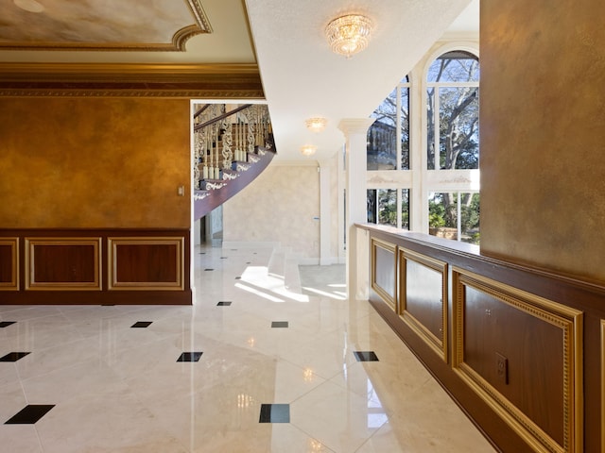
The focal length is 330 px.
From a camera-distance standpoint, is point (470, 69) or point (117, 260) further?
point (470, 69)

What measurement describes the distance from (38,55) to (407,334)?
4815 millimetres

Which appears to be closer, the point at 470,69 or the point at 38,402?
the point at 38,402

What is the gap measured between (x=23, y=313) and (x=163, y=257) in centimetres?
156

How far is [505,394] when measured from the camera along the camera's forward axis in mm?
1501

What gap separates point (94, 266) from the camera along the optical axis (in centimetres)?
407

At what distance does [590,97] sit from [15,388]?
327 centimetres

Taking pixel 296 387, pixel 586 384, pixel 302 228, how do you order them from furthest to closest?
pixel 302 228
pixel 296 387
pixel 586 384

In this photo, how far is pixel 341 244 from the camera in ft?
33.0

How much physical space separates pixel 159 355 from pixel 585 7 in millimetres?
3066

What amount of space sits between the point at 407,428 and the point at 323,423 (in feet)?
1.40

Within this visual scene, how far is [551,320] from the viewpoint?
1.22 meters

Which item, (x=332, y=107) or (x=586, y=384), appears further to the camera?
(x=332, y=107)

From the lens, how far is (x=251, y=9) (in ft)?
6.63

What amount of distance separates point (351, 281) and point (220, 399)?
281cm

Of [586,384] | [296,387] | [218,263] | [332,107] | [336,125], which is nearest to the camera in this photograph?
[586,384]

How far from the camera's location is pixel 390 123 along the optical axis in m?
10.1

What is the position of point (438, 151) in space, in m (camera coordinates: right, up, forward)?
(4.06, 2.25, 9.95)

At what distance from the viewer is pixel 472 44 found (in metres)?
9.55

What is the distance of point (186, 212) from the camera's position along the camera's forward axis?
4105 millimetres

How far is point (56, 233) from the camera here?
13.2 feet

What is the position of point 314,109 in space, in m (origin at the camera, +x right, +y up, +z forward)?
(0.14, 1.40, 3.97)

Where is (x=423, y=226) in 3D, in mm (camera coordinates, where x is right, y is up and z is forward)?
(3616, 14, 9906)
